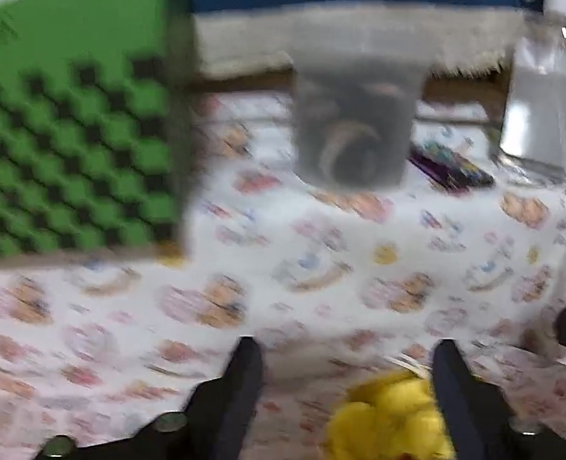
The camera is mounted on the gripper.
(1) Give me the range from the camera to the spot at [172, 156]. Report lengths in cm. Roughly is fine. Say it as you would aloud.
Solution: nineteen centimetres
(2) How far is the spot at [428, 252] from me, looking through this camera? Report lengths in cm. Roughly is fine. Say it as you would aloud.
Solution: twenty-five centimetres
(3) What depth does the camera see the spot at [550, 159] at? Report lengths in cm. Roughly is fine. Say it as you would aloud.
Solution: twenty-nine centimetres
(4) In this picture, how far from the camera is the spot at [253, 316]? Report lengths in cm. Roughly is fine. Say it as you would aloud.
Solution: twenty-five centimetres
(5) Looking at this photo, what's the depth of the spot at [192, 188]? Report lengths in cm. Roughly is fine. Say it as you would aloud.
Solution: twenty-six centimetres
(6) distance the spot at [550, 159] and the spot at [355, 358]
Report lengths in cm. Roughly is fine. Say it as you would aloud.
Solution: twenty-four centimetres
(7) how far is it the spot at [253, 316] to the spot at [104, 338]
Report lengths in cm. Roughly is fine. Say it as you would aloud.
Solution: ten centimetres
